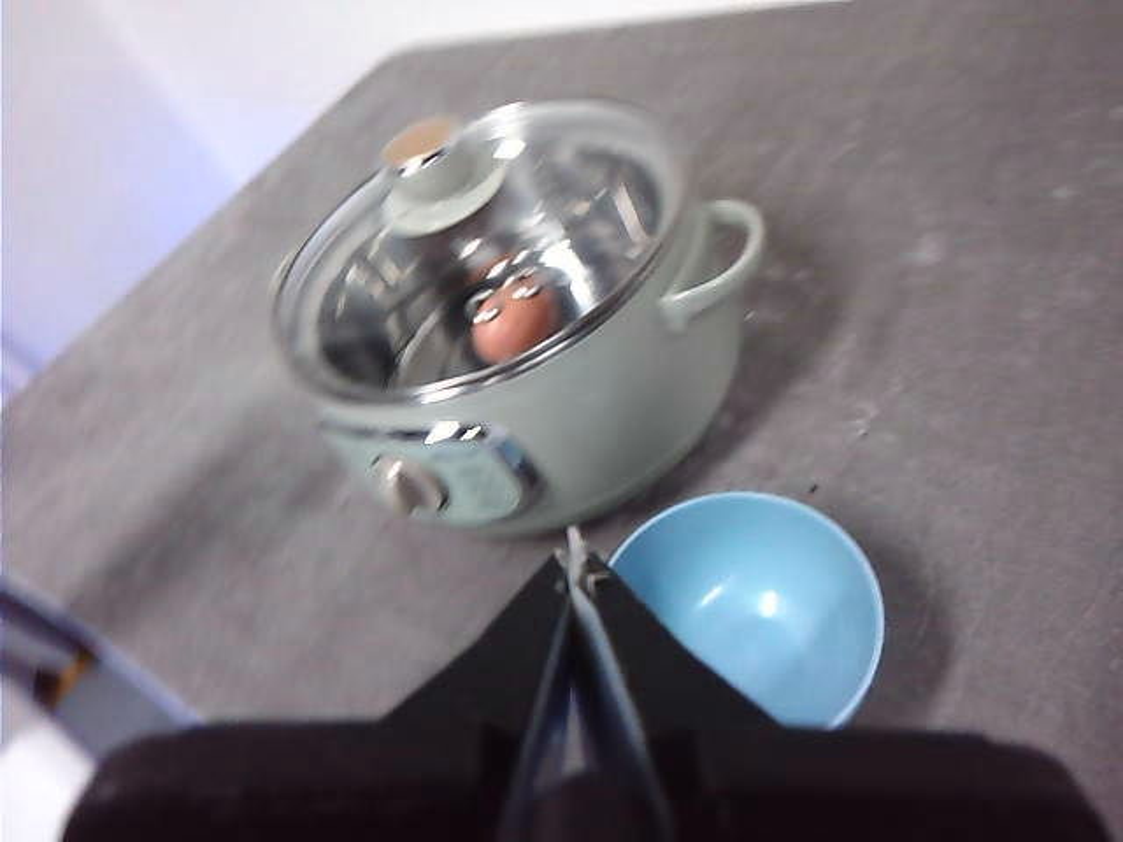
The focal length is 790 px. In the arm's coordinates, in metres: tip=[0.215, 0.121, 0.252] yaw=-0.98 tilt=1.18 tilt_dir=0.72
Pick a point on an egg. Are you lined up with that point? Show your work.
Egg: pixel (513, 316)
Spot straight below the gripper: below the image
Gap right in the image ≈ -0.083 m
Gap up in the image ≈ 0.291 m
Image right, in the arm's axes = (cos(yaw), sin(yaw)) = (cos(-0.98), sin(-0.98)) = (0.557, -0.830)
Image up, in the arm's axes = (-sin(yaw), cos(yaw)) = (0.830, 0.557)
Move = gap right × image right + gap up × image up = -0.083 × (0.557, -0.830) + 0.291 × (0.830, 0.557) = (0.195, 0.231) m
Goal = tip + move = (0.215, 0.121) + (0.195, 0.231) = (0.410, 0.352) m
Distance to move = √(0.195² + 0.231²) = 0.302 m
Lined up (within 0.02 m)? 0.302 ≥ 0.02, so no
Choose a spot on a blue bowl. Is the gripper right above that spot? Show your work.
Blue bowl: pixel (750, 602)
Spot straight below the gripper: below the image
Gap right in the image ≈ 0.018 m
Gap up in the image ≈ 0.127 m
Image right, in the arm's axes = (cos(yaw), sin(yaw)) = (cos(-0.98), sin(-0.98)) = (0.557, -0.830)
Image up, in the arm's axes = (-sin(yaw), cos(yaw)) = (0.830, 0.557)
Move = gap right × image right + gap up × image up = 0.018 × (0.557, -0.830) + 0.127 × (0.830, 0.557) = (0.115, 0.056) m
Goal = tip + move = (0.215, 0.121) + (0.115, 0.056) = (0.330, 0.177) m
Distance to move = √(0.115² + 0.056²) = 0.128 m
Lined up (within 0.02 m)? 0.128 ≥ 0.02, so no
